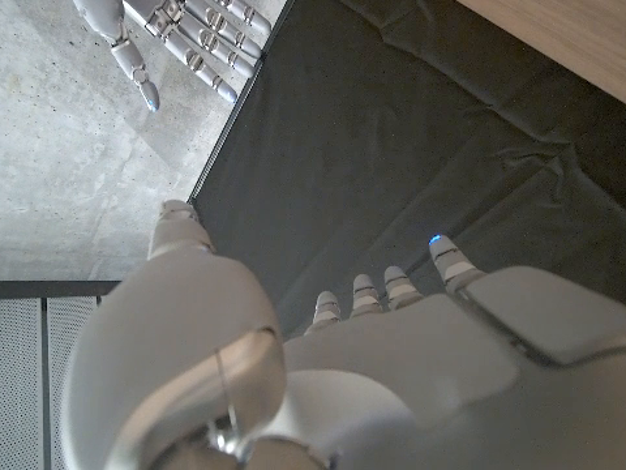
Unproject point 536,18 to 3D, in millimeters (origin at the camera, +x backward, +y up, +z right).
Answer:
(-377, 242, 273)

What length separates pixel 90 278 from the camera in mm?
1264

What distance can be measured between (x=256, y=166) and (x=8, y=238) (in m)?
0.939

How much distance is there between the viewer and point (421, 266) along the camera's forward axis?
461 mm

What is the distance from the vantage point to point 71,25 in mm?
748

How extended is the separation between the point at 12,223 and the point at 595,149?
1.498 meters

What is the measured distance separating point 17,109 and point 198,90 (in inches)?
19.47

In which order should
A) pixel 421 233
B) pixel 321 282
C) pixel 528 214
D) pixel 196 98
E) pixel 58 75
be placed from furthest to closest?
pixel 196 98, pixel 58 75, pixel 321 282, pixel 421 233, pixel 528 214

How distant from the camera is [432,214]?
468mm

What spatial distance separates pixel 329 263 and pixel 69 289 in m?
1.241

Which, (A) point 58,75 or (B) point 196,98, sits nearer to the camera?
(A) point 58,75

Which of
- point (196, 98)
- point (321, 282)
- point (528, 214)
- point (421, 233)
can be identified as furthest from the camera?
point (196, 98)

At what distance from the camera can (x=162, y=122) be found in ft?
3.282

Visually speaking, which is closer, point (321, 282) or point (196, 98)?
point (321, 282)

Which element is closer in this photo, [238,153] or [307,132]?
[307,132]

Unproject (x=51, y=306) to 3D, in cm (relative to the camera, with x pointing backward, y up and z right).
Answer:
(-110.5, -26.2, -104.7)

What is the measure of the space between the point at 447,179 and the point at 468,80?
15.1 centimetres

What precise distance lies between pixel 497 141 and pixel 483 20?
0.196m

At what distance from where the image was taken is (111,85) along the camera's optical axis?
0.870m

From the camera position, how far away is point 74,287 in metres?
1.205

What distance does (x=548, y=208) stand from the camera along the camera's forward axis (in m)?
0.374

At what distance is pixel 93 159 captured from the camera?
3.189 ft

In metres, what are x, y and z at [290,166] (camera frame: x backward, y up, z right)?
(-0.742, 0.159, -0.060)
